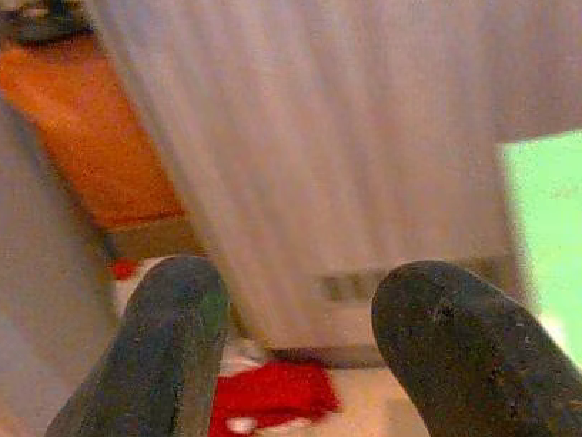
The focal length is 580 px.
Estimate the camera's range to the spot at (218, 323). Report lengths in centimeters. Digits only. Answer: 9.7
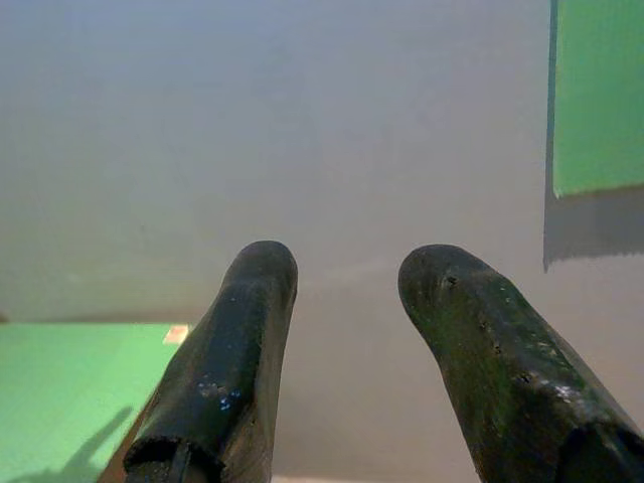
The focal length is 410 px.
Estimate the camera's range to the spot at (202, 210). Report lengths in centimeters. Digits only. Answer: 39.1
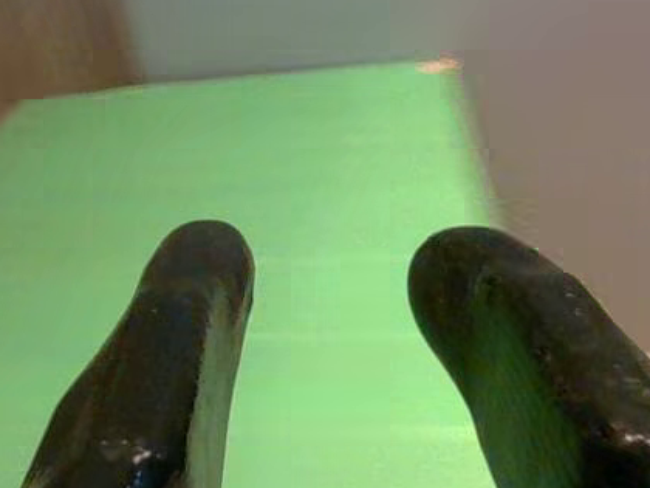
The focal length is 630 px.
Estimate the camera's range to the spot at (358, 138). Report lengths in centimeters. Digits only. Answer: 48.8
